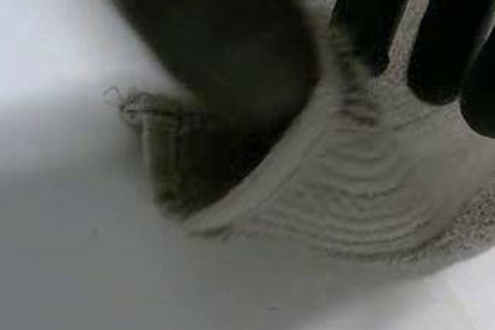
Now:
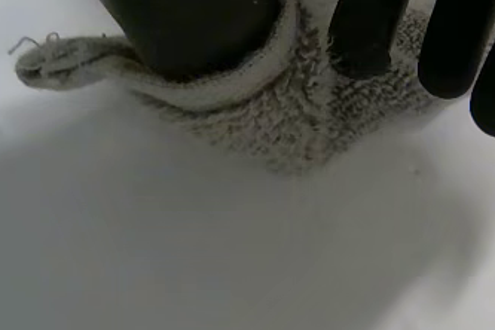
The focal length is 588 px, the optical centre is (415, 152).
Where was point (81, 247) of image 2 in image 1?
out of view
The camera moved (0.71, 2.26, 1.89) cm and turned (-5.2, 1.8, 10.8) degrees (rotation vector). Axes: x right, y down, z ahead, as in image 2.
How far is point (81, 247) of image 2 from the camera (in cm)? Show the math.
In image 1: out of view, so can't triangulate
Depth ≈ 11.4 cm
